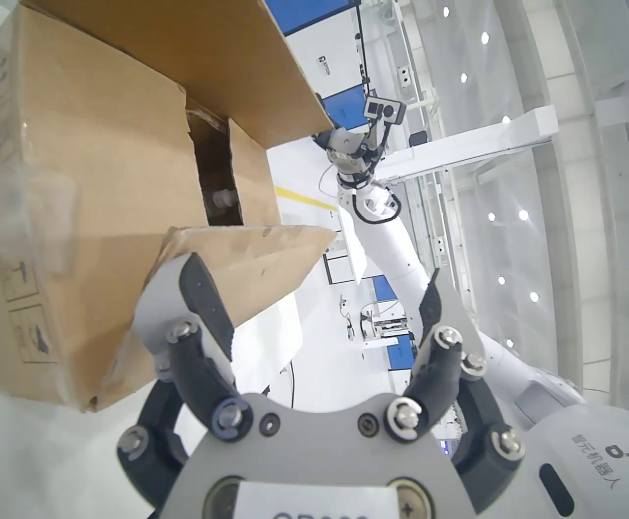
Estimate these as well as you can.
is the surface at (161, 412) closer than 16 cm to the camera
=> Yes.
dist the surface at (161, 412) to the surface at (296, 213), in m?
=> The segment joining the surface at (161, 412) and the surface at (296, 213) has a length of 2.735 m.
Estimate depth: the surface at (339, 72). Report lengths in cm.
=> From the lens, the surface at (339, 72) is about 304.3 cm away.
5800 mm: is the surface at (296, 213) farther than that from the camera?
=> No.
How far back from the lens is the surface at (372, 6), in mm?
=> Relative to the camera, the surface at (372, 6) sits at a depth of 4575 mm.
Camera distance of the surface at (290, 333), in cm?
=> From the lens, the surface at (290, 333) is about 70.2 cm away.
